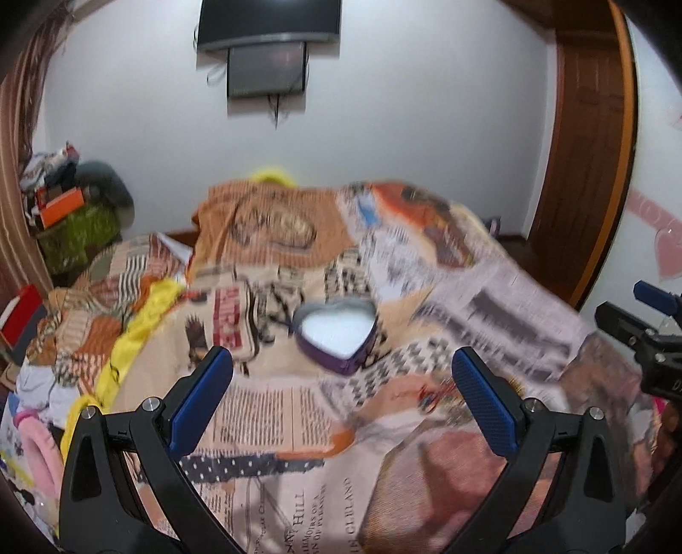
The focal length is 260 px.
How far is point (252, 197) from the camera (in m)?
0.582
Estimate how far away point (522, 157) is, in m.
1.498
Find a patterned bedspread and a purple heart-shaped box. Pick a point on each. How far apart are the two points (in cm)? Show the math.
Patterned bedspread: pixel (309, 458), depth ≈ 17.9 cm
Purple heart-shaped box: pixel (344, 366), depth ≈ 26.2 cm
Offset across the image ≈ 6.6 cm
Depth offset = 26.2 − 17.9 = 8.3 cm
Total distance = √(offset across the image² + depth offset²) = √(6.6² + 8.3²) = 10.6 cm
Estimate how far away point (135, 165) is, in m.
1.055
